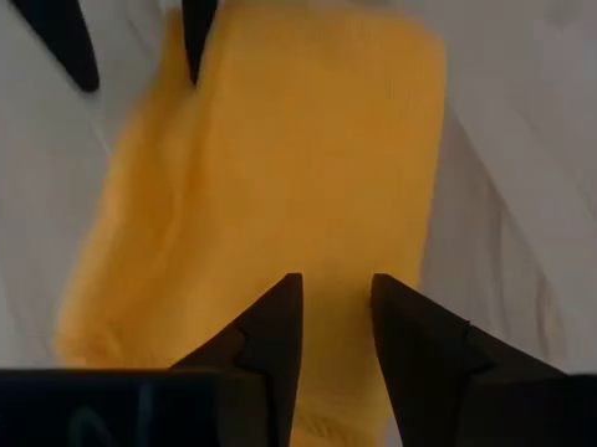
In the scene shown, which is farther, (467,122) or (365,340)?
(467,122)

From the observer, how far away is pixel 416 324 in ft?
0.245

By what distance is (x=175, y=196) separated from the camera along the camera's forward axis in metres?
0.135

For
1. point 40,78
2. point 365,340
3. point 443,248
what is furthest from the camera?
point 40,78

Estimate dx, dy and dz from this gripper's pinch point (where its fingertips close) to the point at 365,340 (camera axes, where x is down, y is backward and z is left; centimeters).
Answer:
(1.7, -1.7, -0.8)

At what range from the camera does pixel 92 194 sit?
0.157m

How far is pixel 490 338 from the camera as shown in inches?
2.71

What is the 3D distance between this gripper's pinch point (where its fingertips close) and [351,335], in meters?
0.023

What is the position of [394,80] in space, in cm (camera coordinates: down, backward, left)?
(-5.1, -14.1, -3.4)

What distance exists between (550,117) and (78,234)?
7.57 inches

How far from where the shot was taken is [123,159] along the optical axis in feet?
0.448

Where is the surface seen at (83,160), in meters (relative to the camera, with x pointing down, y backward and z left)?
(-0.025, -0.161, 0.085)

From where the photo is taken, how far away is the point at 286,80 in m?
0.141

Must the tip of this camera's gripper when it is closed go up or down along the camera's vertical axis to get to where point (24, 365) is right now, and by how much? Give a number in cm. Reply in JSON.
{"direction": "down", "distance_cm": 3.0}

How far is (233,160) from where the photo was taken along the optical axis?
0.447 feet

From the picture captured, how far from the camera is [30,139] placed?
16.3 centimetres

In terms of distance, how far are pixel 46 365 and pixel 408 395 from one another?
0.423 feet

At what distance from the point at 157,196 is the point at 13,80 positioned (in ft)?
0.315

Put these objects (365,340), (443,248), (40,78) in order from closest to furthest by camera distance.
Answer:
(365,340), (443,248), (40,78)

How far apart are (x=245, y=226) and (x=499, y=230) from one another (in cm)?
9.5

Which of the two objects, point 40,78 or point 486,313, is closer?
point 486,313

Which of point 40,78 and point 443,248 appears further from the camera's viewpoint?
point 40,78

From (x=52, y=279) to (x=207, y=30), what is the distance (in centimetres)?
10.5

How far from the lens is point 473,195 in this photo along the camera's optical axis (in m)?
0.154

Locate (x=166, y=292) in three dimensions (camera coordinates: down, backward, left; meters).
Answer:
(0.022, -0.130, 0.042)

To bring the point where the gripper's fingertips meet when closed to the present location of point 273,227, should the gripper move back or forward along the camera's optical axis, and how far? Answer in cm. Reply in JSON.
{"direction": "forward", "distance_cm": 2.5}

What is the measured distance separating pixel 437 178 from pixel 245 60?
3.30 inches
